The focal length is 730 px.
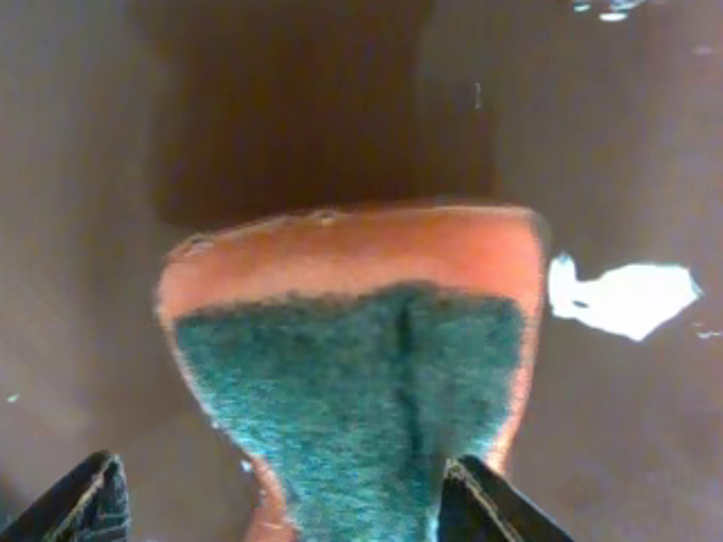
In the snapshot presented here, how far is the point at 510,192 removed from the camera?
0.367ft

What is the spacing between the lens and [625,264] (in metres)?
0.118

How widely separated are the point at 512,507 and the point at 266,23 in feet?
0.227

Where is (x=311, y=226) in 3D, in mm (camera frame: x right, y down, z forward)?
(-7, -6, 102)

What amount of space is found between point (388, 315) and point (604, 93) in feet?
0.150

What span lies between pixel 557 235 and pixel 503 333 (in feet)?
0.082

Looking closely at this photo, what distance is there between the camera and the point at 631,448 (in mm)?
132

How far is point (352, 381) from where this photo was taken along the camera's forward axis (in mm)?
98

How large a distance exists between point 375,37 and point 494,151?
24 millimetres

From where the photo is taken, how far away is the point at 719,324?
123 mm

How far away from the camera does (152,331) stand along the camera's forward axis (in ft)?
0.386

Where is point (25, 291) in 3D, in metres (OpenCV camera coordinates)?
(-0.055, 0.003, 0.115)

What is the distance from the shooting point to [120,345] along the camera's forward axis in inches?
4.68

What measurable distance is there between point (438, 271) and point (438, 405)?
0.73 inches

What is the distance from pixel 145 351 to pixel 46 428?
0.99 inches

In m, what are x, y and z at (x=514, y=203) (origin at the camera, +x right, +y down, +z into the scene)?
(0.023, -0.010, 0.113)

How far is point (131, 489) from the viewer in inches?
5.16

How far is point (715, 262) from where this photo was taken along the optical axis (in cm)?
11.9
